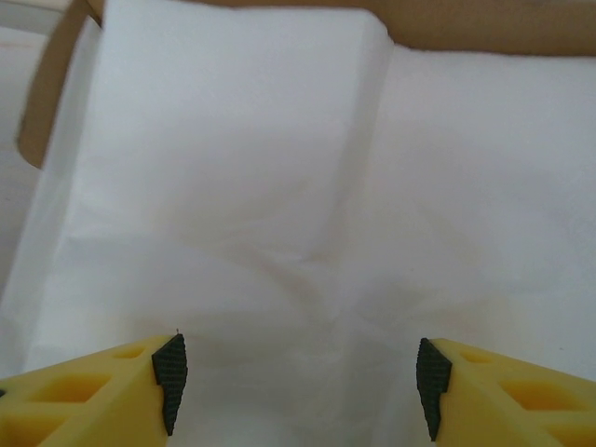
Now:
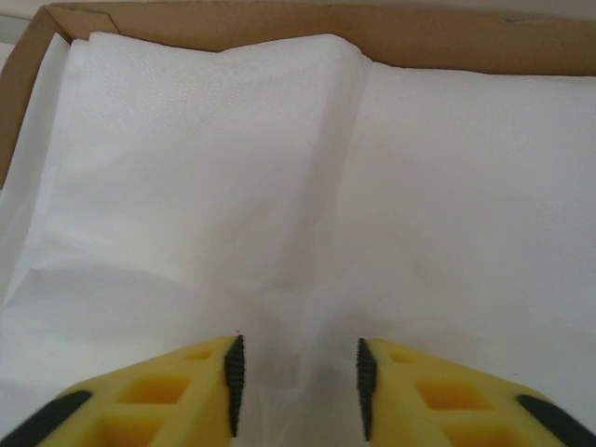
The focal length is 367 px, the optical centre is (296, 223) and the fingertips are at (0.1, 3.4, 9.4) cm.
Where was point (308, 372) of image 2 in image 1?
[344, 340]
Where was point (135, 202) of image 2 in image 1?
[166, 174]
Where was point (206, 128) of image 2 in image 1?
[236, 100]
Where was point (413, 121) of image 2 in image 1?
[435, 102]
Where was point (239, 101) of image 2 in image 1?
[271, 73]
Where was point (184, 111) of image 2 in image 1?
[214, 81]
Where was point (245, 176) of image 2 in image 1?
[278, 150]
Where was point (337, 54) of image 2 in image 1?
[370, 32]
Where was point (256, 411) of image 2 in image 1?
[290, 377]
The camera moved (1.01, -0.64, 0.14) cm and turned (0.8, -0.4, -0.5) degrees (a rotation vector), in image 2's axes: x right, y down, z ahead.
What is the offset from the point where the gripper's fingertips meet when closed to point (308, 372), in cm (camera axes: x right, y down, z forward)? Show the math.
In image 1: (344, 340)
Lens distortion: small
With the camera's turn undone = (344, 340) rotated by (-0.8, 0.4, 0.5) degrees = (346, 346)
Disparity in x = 346 - 308 = 38 px
Pixels from centre = 346 - 296 = 50 px
Depth = (focal length * move right - pixels from centre * move ahead) / disparity = (367 * 1.01 - 50 * 0.14) / 38 = (370.67 - 7) / 38 = 363.67 / 38 = 9.6 cm
Right of the camera = (x - centre x) * depth / focal length = (308 - 296) * 9.6 / 367 = 0.3 cm
Down from the camera = (y - centre y) * depth / focal length = (372 - 223) * 9.6 / 367 = 3.9 cm
Offset = (right, down, depth) - fingertips = (0.3, 3.9, 9.6) - (0.1, 3.4, 9.4) = (0.2, 0.5, 0.2) cm
Would closing now pinch that exact spot? yes
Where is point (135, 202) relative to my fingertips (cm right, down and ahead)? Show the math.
In image 1: (166, 174)
Lens distortion: small
With the camera's turn undone = (166, 174) rotated by (-0.8, 0.4, 0.5) degrees = (170, 178)
Disparity in x = 170 - 135 = 35 px
Pixels from centre = 170 - 296 = -126 px
Depth = (focal length * move right - pixels from centre * move ahead) / disparity = (367 * 1.01 - (-126) * 0.14) / 35 = (370.67 - (-17.64)) / 35 = 388.31 / 35 = 11.1 cm
Right of the camera = (x - centre x) * depth / focal length = (135 - 296) * 11.1 / 367 = -4.9 cm
Down from the camera = (y - centre y) * depth / focal length = (202 - 223) * 11.1 / 367 = -0.6 cm
Offset = (right, down, depth) - fingertips = (-4.9, -0.6, 11.1) - (0.1, 3.4, 9.4) = (-5.0, -4.0, 1.7) cm
Would closing now pinch that exact spot? no
